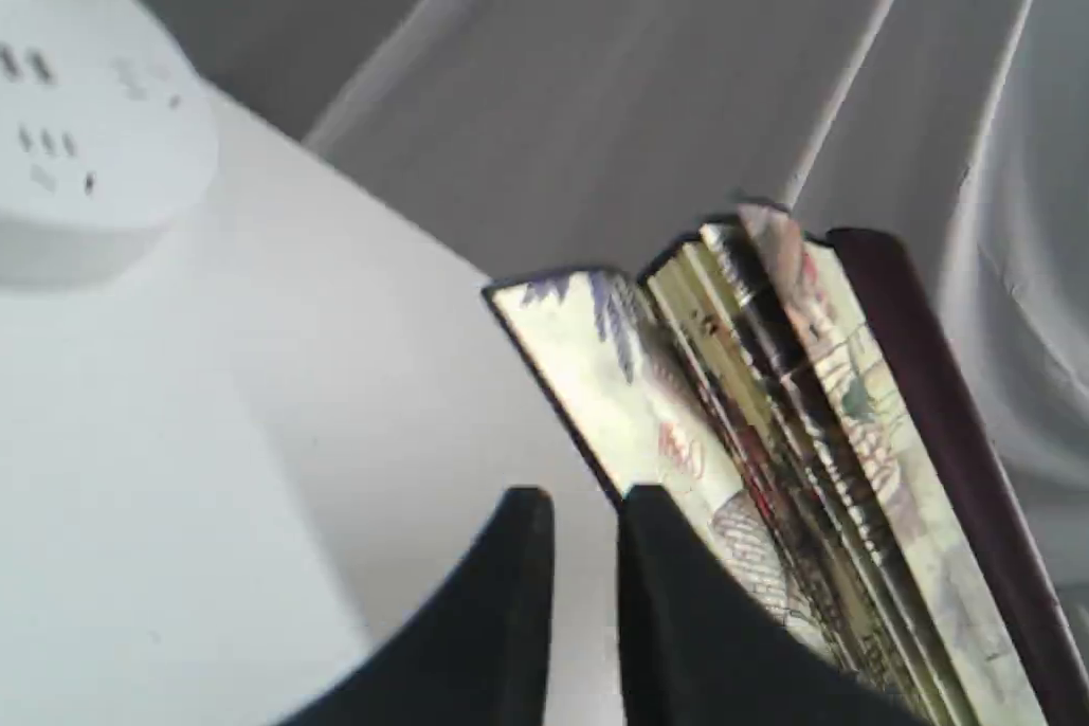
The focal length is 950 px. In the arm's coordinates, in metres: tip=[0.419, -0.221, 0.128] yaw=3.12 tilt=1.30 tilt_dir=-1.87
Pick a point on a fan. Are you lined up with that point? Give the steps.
Fan: at (812, 423)
Spot straight below the gripper: below the picture
Offset right in the picture ~ 0.116 m
Offset up in the picture ~ 0.112 m
Picture right, in the arm's axes = (cos(yaw), sin(yaw)) = (cos(3.12), sin(3.12)) = (-1.000, 0.022)
Picture up, in the arm's axes = (-sin(yaw), cos(yaw)) = (-0.022, -1.000)
Move = offset right * picture right + offset up * picture up = 0.116 * (-1.000, 0.022) + 0.112 * (-0.022, -1.000) = (-0.118, -0.109) m
Target = tip + move = (0.419, -0.221) + (-0.118, -0.109) = (0.301, -0.330) m
Distance to move = sqrt((-0.118)**2 + (-0.109)**2) = 0.161 m
Lined up (within 0.02 m)? 0.161 >= 0.02, so no
